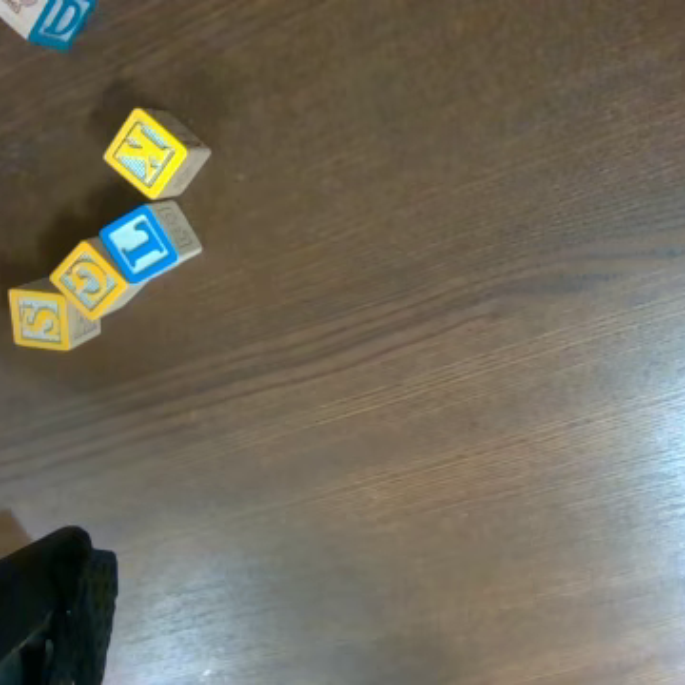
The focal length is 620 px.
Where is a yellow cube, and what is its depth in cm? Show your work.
Location: (88, 276)
Edges: (68, 254), (120, 307)
Span in the image = √((120 - 68)² + (307 - 254)²) = 74 px
Actual span ≈ 3.5 cm
Distance = focal length · actual span / span in the image = 620 · 3.5 / 74 = 29.3 cm
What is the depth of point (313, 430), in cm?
35.7
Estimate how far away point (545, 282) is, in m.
0.32
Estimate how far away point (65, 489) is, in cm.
38.3
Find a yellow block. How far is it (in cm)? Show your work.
Location: (147, 153)
Edges: (121, 132), (174, 175)
Span in the image = √((174 - 121)² + (175 - 132)²) = 68 px
Actual span ≈ 3.1 cm
Distance = focal length · actual span / span in the image = 620 · 3.1 / 68 = 28.3 cm
